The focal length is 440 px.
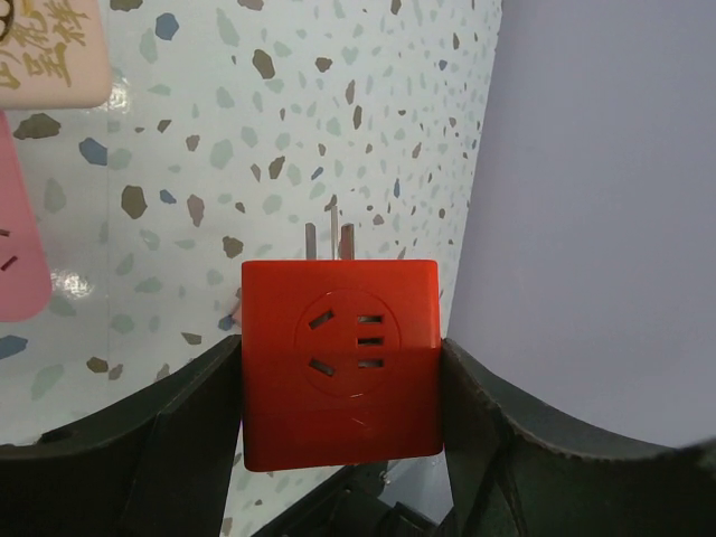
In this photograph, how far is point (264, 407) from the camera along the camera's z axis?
0.12 m

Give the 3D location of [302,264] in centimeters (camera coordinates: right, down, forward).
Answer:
(-1.8, -0.2, 12.5)

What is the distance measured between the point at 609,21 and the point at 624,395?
490mm

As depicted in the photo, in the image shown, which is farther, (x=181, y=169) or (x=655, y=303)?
(x=655, y=303)

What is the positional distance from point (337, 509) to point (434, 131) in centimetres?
44.6

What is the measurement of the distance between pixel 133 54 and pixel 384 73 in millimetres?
238

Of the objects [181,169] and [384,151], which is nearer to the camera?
[181,169]

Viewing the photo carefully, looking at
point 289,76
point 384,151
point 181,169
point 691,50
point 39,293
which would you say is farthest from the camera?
point 691,50

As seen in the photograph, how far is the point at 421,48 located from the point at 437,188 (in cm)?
16.6

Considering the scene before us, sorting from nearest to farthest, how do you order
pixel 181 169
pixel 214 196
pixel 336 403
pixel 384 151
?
pixel 336 403 < pixel 181 169 < pixel 214 196 < pixel 384 151

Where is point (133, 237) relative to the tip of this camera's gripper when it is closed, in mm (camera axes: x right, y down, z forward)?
(-127, -44, 104)

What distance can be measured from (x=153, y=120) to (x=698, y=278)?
1.988 ft

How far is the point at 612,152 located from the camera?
563 millimetres

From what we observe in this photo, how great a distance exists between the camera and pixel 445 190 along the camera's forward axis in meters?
0.57

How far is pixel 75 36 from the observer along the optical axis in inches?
5.31

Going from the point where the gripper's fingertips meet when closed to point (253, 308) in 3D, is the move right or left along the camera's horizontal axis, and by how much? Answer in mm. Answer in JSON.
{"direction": "left", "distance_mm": 23}

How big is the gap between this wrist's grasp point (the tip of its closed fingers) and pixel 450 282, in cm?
52.4

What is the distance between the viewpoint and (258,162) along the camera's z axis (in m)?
0.31

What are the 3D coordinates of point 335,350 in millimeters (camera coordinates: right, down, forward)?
(-9, 22, 123)

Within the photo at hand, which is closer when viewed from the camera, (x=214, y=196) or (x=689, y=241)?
(x=214, y=196)

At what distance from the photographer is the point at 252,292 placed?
0.12 m

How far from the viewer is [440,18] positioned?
18.29 inches

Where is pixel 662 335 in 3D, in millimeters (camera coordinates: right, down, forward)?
(383, 81, 555)

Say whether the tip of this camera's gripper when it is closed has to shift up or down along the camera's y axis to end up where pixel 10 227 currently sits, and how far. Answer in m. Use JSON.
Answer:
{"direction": "up", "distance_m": 0.043}

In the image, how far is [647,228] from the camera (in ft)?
1.81

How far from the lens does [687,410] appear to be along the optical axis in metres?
0.55

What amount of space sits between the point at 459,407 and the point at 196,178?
23.2 cm
